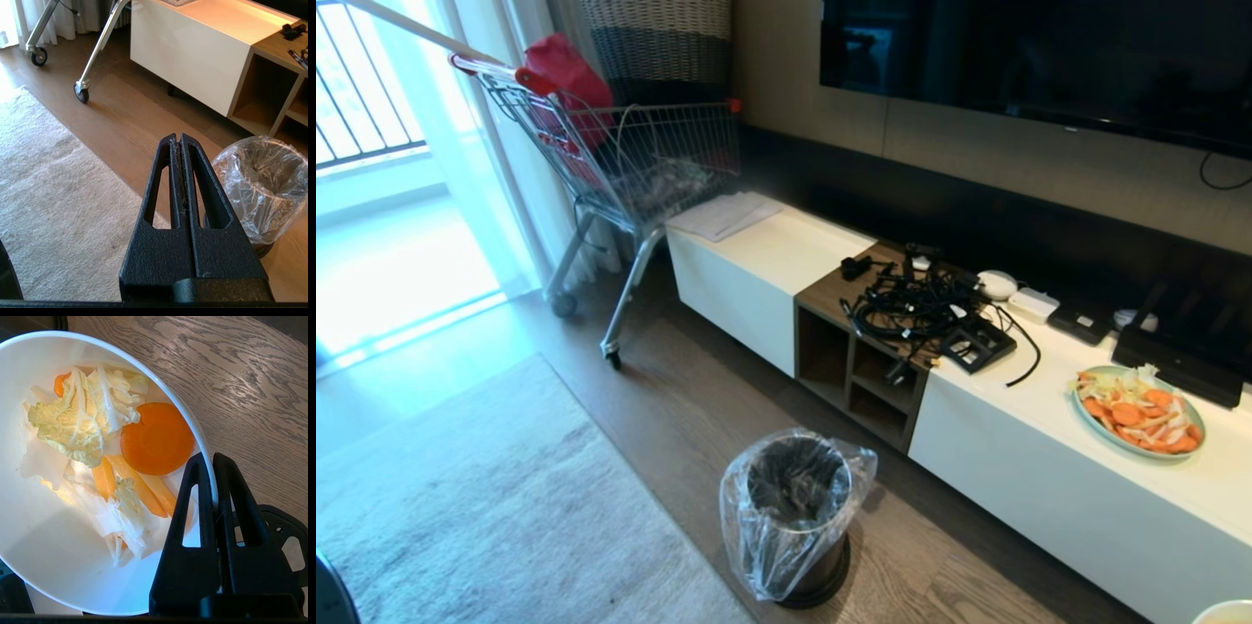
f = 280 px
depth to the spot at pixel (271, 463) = 28.7 inches
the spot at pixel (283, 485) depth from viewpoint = 29.0 inches
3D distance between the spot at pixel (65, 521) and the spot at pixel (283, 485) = 27.7 inches
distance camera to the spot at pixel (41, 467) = 6.3 inches
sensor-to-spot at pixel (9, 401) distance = 5.6 inches
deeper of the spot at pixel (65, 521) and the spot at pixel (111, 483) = the spot at pixel (65, 521)
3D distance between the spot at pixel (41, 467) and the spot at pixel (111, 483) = 1.7 inches
